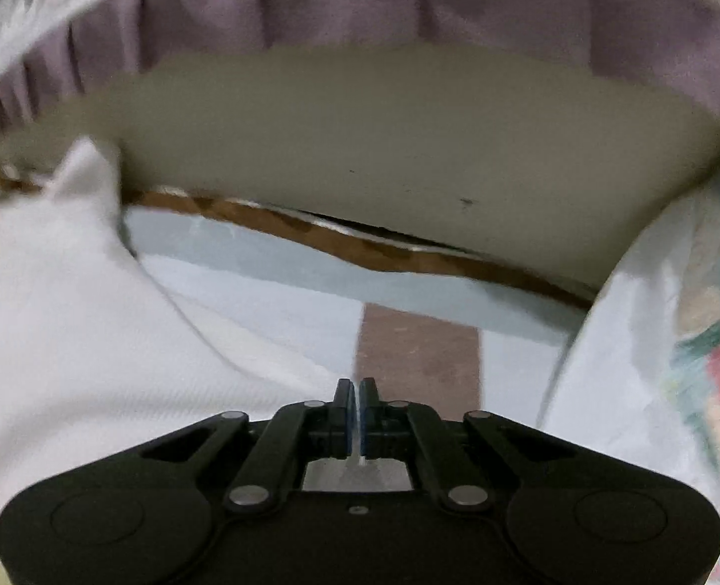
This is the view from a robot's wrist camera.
The spot at [394, 15]: less than 7 centimetres from camera? Answer: No
i need the depth for the spot at [430, 476]
Use centimeters. Leave out the unit. Answer: 6.1
Is the spot at [130, 238] located more distant from the camera compared to the spot at [435, 32]? Answer: Yes
the spot at [409, 581] further than 2 centimetres from cam Answer: Yes
